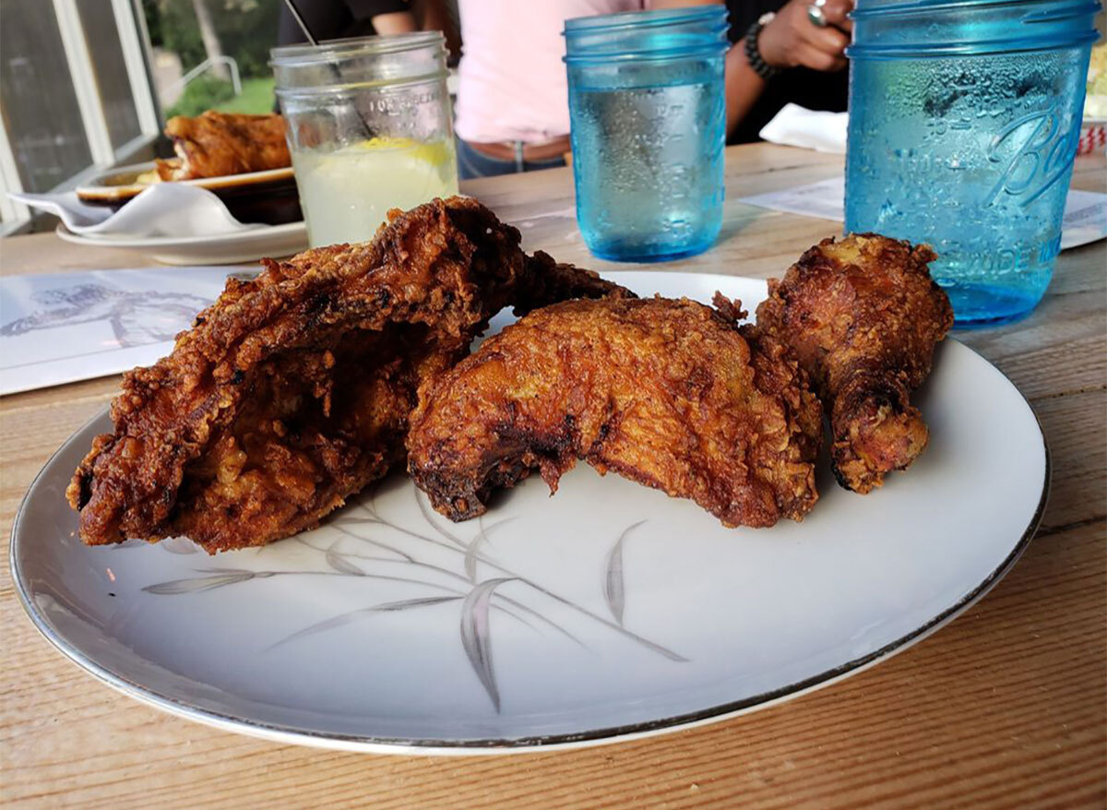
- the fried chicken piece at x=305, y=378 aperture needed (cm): 7.1
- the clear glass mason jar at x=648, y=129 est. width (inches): 3.0
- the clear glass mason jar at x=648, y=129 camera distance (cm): 56.7
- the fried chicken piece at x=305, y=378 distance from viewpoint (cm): 35.1
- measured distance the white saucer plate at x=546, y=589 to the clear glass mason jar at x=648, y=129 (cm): 32.3
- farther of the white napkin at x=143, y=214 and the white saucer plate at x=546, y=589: white napkin
